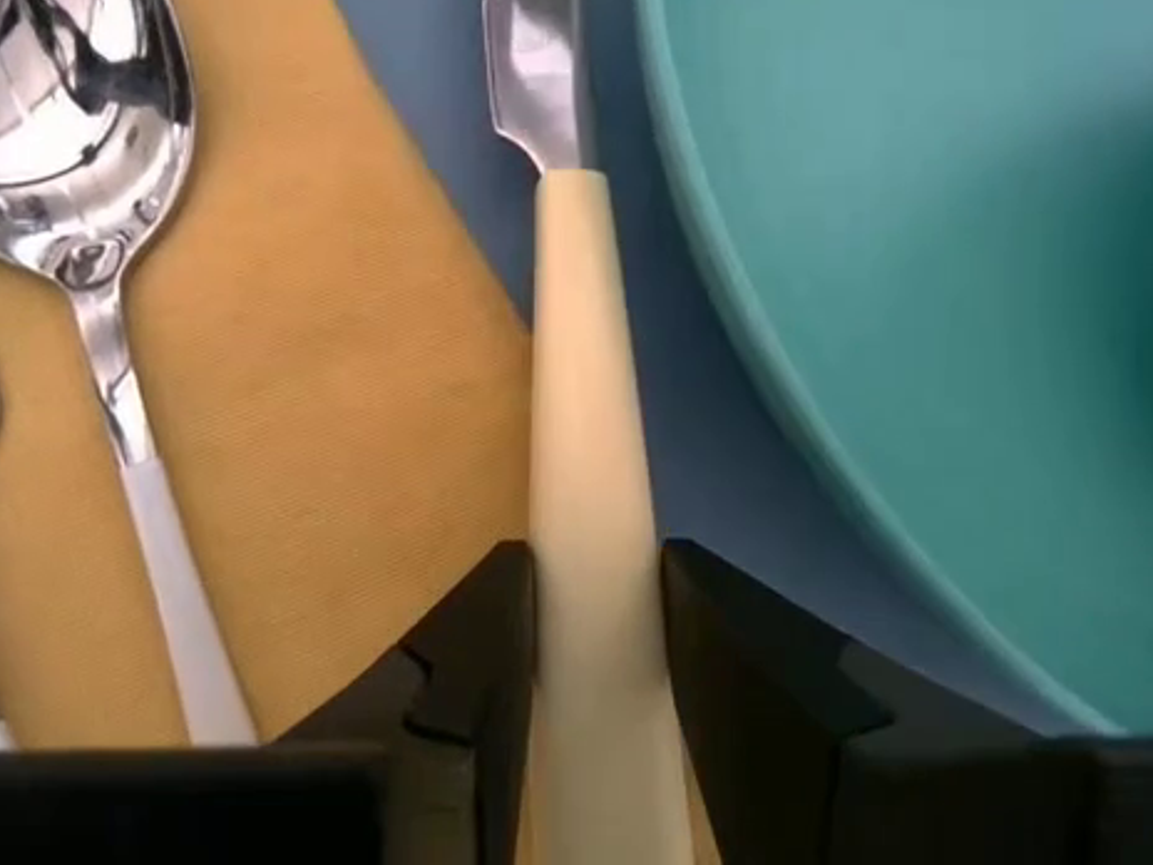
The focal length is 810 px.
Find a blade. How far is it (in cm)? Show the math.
Location: (520, 11)
Edges: (487, 72), (581, 66)
Apparent size = √((581 - 487)² + (72 - 66)²) = 94 px
Physical size ≈ 1.5 cm
Distance from the camera = focal length · physical size / apparent size = 810 · 1.5 / 94 = 12.9 cm
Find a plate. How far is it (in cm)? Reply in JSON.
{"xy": [923, 123], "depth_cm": 14.5}
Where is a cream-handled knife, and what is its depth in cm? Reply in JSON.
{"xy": [610, 756], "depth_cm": 9.5}
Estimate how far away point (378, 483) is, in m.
0.12
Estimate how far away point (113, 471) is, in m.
0.11
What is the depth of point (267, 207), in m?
0.12
